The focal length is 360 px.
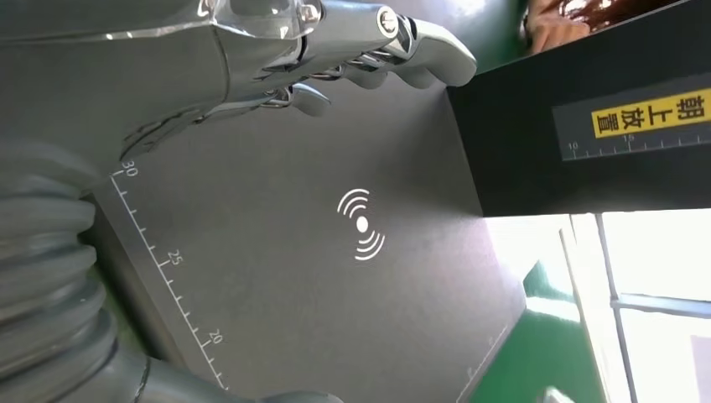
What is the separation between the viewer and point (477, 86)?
0.308 metres

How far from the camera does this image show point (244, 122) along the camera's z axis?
0.626 ft
